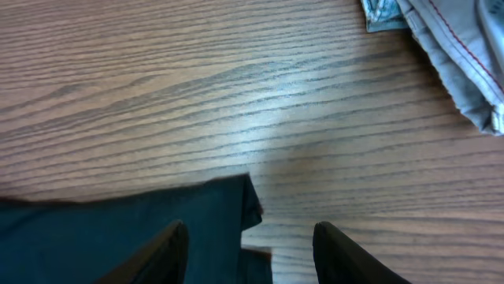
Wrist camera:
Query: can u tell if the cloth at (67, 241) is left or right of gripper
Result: left
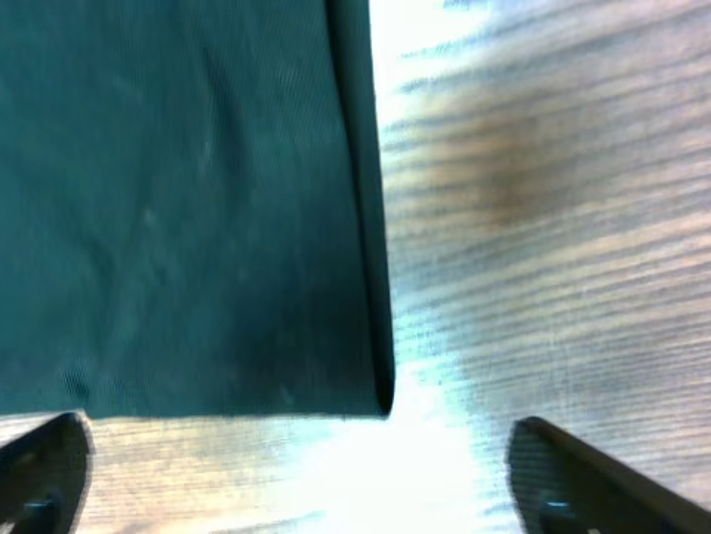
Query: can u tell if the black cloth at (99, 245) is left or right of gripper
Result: left
